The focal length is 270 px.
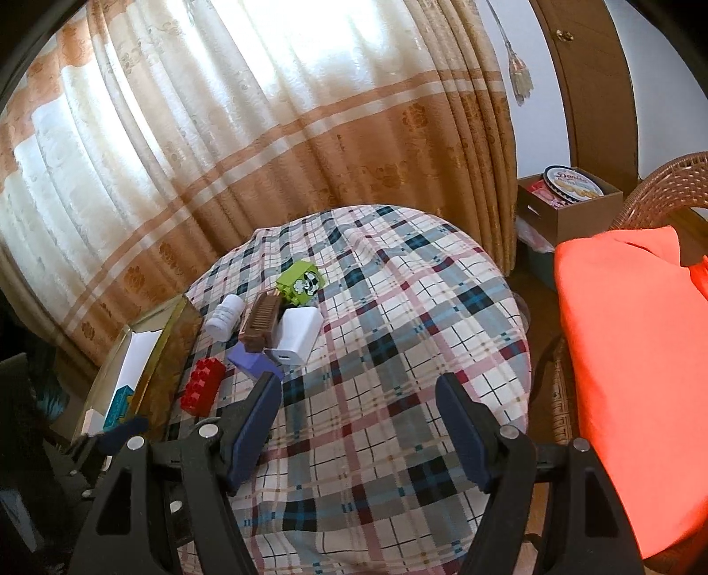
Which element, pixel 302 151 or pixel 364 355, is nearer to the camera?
pixel 364 355

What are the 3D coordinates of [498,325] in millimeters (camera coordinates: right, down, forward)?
(99, 14, 172)

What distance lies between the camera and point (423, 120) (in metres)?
0.611

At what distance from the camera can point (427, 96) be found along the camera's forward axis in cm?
52.9

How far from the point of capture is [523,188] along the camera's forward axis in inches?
29.00

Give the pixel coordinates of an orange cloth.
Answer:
(633, 363)

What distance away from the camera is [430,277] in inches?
9.15

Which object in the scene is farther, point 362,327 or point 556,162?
point 556,162

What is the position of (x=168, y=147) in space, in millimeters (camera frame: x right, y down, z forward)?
(-465, -387, 465)

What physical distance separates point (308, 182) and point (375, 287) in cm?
43.1

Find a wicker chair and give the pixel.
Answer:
(673,177)

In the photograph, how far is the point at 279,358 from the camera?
0.750ft

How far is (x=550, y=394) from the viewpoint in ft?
0.914

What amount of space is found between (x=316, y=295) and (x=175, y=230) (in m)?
0.592

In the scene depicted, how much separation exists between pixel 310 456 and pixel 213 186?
0.639m

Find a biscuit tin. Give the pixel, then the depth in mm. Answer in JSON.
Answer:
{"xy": [571, 195], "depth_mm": 627}

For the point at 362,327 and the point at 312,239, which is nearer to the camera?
the point at 362,327

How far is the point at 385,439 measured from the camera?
15.0cm

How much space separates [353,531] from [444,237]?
267 mm

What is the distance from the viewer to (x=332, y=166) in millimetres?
594
